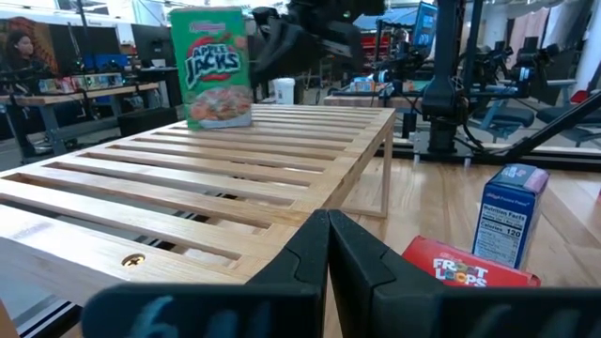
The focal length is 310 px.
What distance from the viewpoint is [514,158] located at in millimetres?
652

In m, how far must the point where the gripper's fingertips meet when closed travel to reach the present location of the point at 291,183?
0.084

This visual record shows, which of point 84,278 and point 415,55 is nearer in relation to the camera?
point 84,278

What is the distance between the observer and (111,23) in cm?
353.0

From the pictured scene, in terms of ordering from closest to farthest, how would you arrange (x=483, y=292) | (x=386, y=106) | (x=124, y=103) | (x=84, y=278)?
(x=483, y=292), (x=84, y=278), (x=386, y=106), (x=124, y=103)

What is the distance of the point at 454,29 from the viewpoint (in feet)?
1.967

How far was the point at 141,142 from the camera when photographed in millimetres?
292

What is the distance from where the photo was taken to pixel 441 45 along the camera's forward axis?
2.043 ft

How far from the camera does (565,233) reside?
16.41 inches

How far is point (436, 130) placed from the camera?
697mm

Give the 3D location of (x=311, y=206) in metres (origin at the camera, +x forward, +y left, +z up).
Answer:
(0.160, -0.004, -0.018)

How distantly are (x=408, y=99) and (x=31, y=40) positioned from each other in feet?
12.119

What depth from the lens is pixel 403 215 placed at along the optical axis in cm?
48.2

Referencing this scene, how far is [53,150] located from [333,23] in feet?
11.824

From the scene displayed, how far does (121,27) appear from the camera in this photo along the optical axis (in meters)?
3.532

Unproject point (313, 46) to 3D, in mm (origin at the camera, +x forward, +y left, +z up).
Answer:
(362, -12, 149)

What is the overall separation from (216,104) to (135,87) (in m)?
2.996

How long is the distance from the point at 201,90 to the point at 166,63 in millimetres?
3689

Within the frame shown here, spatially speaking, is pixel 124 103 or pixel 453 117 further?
pixel 124 103

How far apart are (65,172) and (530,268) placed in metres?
0.474

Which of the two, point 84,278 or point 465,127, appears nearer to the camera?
point 84,278

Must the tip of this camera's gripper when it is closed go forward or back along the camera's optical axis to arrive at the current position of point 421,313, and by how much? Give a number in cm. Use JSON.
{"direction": "back", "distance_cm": 6.8}

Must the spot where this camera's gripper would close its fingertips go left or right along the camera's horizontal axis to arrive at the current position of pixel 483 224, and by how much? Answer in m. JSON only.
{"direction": "right", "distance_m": 0.172}

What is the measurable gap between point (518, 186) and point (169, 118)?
3.280m

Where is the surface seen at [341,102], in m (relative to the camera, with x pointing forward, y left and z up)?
(1.750, -0.221, 0.394)

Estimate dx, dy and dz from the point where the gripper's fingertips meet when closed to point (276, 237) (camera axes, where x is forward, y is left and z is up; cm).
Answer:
(2.2, 2.1, -0.9)

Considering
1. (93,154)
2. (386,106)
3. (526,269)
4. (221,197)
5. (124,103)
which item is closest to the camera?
(221,197)
